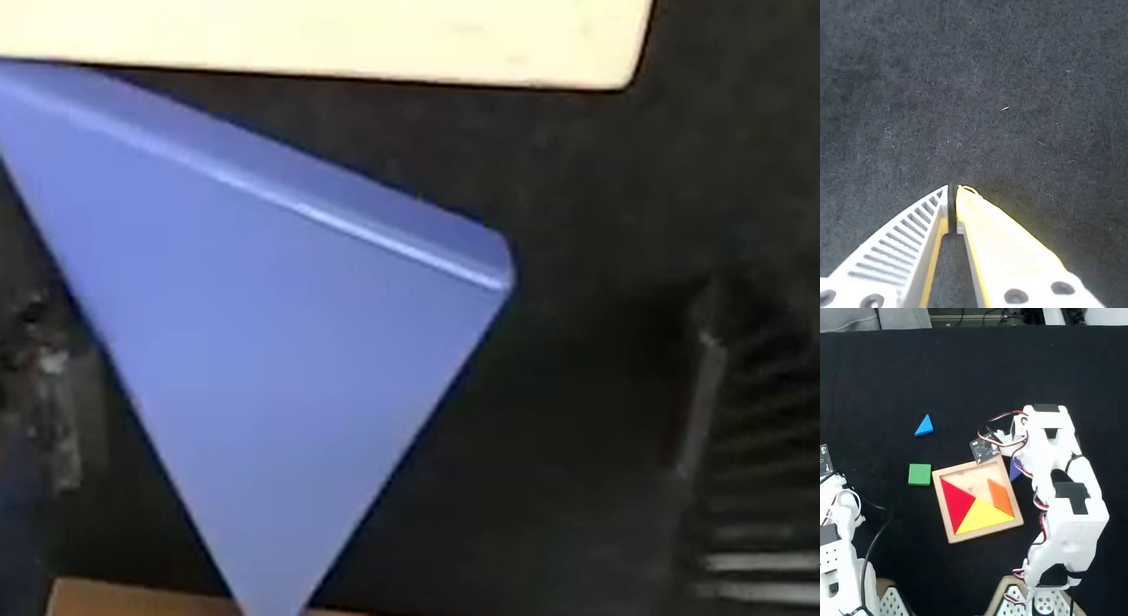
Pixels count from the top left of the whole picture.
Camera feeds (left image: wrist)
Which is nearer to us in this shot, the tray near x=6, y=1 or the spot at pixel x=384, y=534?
The tray near x=6, y=1

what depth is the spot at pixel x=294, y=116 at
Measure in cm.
About 11.0 cm

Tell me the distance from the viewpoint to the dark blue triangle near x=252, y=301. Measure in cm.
About 11.4 cm

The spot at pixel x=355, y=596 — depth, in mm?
About 143 mm

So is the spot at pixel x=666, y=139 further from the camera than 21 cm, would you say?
No

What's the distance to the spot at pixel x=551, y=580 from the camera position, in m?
About 0.145 m

